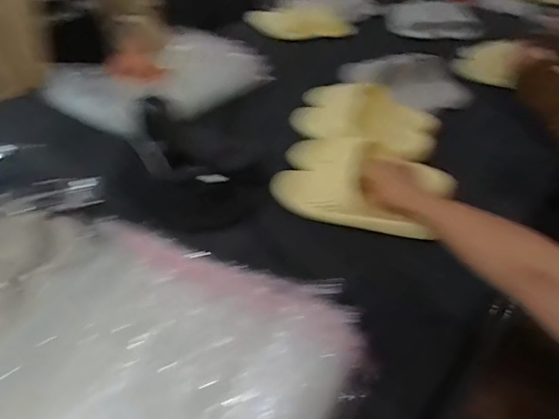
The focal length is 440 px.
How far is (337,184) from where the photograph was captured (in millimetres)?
649

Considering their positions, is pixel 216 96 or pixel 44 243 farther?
pixel 216 96

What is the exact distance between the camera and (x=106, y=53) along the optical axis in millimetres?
1147

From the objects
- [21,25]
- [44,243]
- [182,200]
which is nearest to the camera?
[44,243]

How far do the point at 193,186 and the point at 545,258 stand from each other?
45.7 cm

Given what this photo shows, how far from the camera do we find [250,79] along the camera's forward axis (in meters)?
1.058

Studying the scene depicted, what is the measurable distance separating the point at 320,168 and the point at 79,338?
42.8 cm

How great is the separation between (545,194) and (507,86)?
1.137ft

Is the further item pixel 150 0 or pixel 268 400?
pixel 150 0

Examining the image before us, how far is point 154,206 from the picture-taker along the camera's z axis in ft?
2.196

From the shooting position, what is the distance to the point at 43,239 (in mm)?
585

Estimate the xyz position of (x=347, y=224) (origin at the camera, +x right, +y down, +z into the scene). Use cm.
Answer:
(9.9, 2.1, 63.8)

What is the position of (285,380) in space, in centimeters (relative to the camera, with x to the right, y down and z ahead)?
(0.6, 16.4, 42.1)

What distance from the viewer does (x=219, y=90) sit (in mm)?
1071

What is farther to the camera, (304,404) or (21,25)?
(21,25)

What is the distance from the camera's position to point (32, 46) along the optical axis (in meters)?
1.041

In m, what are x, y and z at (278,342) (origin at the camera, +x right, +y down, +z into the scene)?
(-0.001, 0.135, 0.447)

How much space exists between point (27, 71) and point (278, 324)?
99.1cm

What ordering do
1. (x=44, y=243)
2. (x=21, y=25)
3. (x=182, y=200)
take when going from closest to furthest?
(x=44, y=243)
(x=182, y=200)
(x=21, y=25)

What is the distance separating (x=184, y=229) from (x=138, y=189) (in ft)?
0.339

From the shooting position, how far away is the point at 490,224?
481mm

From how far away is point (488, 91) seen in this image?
1.034 metres

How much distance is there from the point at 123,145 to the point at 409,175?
438 millimetres
